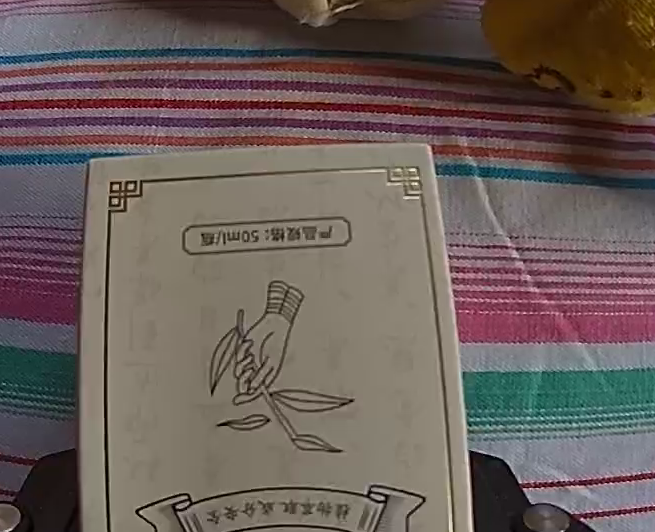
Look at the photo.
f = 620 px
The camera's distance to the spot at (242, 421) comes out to 82 mm.
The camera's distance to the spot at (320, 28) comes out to 151 mm.
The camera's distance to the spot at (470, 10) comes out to 155 mm.
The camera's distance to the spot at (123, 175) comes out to 91 mm.
